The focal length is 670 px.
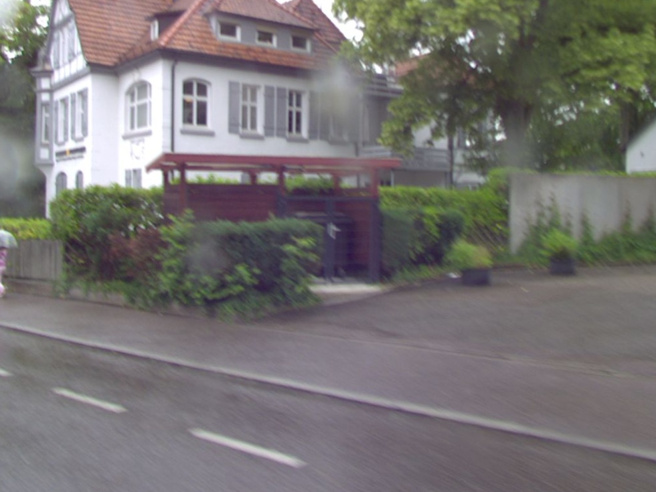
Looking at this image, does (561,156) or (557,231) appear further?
(561,156)

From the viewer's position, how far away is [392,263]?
1298 cm

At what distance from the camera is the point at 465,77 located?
2243 centimetres

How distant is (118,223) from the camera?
39.3ft

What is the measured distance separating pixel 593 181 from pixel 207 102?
61.2ft

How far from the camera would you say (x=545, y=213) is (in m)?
16.7

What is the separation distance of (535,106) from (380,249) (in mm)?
13895

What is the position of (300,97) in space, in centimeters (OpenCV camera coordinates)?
(-119, -616, 2821)

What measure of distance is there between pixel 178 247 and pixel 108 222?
74.3 inches

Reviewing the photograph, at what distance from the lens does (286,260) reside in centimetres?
1027

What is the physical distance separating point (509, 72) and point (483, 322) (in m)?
14.6

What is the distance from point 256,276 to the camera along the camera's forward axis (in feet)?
33.0

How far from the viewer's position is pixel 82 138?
90.0 ft

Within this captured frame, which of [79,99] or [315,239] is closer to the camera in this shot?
[315,239]

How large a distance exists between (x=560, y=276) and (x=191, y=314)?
792 cm

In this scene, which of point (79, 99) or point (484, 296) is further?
point (79, 99)

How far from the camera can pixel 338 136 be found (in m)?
29.7

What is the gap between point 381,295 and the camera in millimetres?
11993

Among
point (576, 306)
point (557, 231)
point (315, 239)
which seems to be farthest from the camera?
point (557, 231)

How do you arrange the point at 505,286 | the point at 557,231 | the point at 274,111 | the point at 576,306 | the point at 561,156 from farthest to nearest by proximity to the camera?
the point at 274,111
the point at 561,156
the point at 557,231
the point at 505,286
the point at 576,306

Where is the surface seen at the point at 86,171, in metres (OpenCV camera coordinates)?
(-10.15, -3.02, 27.19)

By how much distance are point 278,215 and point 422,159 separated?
18.3 metres

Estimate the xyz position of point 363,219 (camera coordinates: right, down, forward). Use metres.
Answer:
(0.68, -0.52, 13.41)
